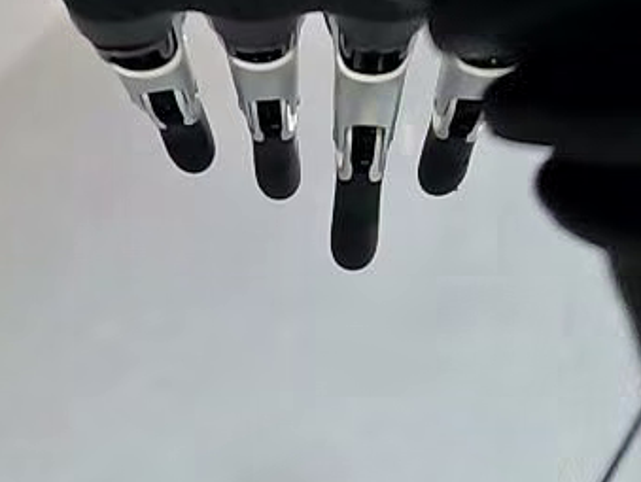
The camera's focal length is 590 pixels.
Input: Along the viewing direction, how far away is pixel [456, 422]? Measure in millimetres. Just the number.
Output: 474
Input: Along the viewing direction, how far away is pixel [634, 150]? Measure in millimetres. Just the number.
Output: 65
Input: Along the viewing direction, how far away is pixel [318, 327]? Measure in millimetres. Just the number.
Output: 554
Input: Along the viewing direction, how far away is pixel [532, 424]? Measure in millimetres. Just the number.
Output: 462
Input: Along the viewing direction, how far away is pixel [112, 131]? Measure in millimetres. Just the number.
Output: 795
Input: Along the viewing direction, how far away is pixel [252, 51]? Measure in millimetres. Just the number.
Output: 156
